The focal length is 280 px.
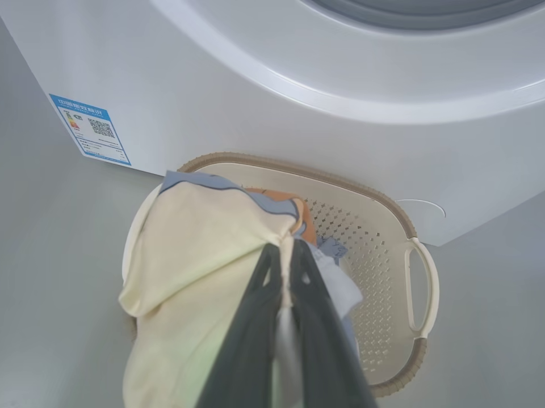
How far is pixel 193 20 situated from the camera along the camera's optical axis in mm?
215

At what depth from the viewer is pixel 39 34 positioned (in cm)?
24.2

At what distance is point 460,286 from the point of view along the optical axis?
1.469 ft

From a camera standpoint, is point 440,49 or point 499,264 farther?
point 499,264

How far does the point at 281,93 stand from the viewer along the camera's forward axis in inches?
9.86

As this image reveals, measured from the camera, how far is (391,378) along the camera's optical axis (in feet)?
0.827

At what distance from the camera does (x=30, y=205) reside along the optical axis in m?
0.389

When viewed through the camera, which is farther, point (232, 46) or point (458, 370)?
point (458, 370)

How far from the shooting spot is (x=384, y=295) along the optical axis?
1.109ft

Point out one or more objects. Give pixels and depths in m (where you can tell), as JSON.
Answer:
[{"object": "washing machine", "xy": [329, 141], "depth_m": 0.290}, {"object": "basket", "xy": [386, 226], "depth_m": 0.343}, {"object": "clothes", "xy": [197, 255]}]

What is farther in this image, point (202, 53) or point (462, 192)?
point (462, 192)

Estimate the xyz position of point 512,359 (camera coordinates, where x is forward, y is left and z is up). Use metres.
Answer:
(0.403, -0.386, -0.253)

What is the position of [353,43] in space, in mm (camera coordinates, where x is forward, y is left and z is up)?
(214, -66, 131)

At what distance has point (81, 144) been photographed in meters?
0.383

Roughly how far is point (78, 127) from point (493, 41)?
1.455ft

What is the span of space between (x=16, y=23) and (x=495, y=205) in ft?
1.788

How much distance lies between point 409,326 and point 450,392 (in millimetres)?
193

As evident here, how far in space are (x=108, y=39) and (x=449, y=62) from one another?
0.941 feet
